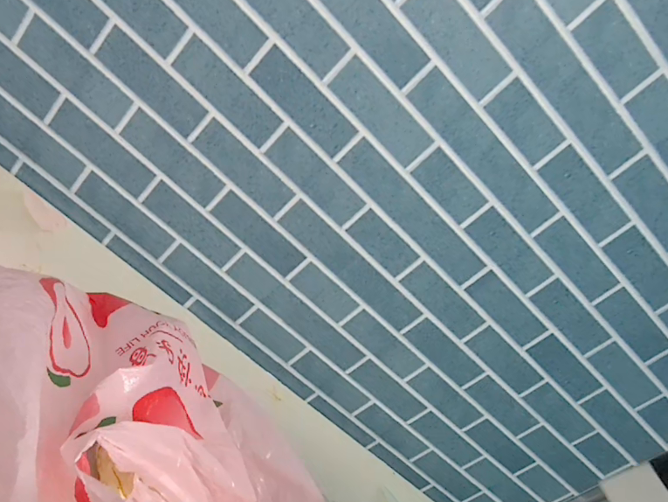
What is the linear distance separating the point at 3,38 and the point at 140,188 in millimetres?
191

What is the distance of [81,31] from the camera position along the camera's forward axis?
529 millimetres

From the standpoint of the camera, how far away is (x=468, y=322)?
77.6 centimetres

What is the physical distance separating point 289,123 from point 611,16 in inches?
10.83

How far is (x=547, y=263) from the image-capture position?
0.752m

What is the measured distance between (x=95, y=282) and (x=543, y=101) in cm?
45.1

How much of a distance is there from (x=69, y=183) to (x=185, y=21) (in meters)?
0.194

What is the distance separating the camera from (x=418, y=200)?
0.680 metres

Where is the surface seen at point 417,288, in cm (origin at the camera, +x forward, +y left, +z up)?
(73.7, -8.5, -4.4)

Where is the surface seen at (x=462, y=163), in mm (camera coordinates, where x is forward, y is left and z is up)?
(670, -114, 77)

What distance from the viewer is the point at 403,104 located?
24.63 inches

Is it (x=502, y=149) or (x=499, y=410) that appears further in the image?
(x=499, y=410)

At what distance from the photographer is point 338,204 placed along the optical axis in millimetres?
665

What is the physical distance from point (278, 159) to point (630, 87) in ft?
1.035

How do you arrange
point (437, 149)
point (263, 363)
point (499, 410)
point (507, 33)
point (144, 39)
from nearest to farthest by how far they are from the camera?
1. point (144, 39)
2. point (507, 33)
3. point (437, 149)
4. point (263, 363)
5. point (499, 410)

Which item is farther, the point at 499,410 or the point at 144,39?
the point at 499,410

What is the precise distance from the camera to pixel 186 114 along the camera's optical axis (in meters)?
0.585

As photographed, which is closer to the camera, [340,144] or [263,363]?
[340,144]

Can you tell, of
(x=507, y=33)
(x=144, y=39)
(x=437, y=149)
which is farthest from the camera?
(x=437, y=149)

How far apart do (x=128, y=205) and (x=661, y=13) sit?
0.495 metres

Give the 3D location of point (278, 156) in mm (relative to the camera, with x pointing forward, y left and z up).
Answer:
(626, 62, 88)

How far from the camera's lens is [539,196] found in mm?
706

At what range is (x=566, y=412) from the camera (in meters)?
0.880
